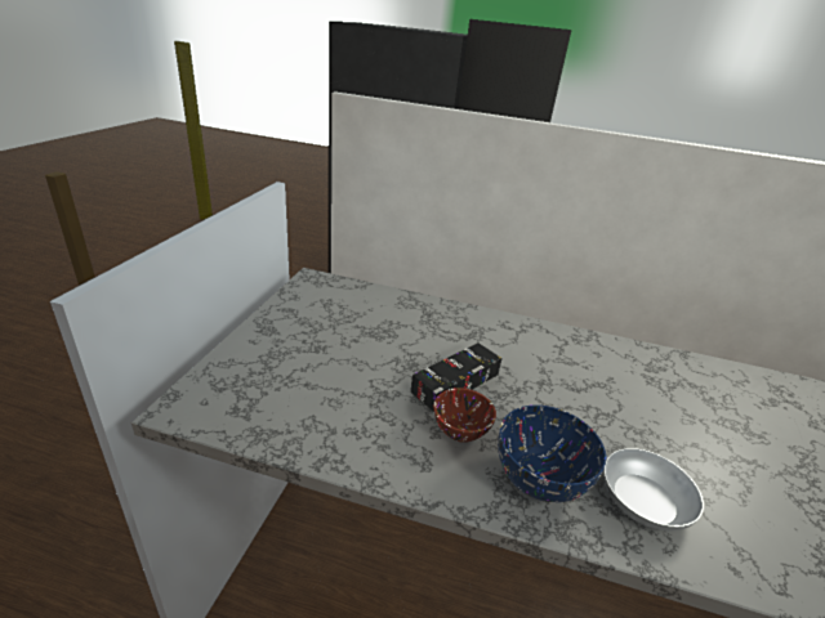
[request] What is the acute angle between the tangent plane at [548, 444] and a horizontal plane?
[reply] ~51 deg
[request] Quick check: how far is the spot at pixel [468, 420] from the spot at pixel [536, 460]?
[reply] ~0.13 m
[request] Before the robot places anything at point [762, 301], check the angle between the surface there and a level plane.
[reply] ~90 deg
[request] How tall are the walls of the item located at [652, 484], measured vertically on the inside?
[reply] ~0.03 m
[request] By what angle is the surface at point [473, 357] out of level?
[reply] ~0 deg
